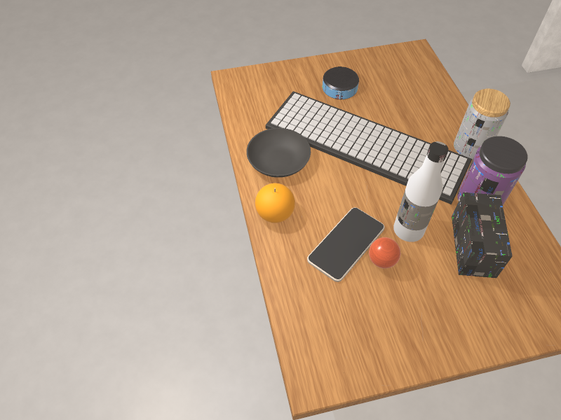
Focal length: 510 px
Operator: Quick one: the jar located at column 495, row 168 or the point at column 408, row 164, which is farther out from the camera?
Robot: point at column 408, row 164
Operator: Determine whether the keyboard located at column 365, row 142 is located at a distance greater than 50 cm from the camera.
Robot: Yes
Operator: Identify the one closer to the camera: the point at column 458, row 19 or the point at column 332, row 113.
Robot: point at column 332, row 113
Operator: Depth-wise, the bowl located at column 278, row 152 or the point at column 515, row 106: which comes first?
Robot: bowl located at column 278, row 152
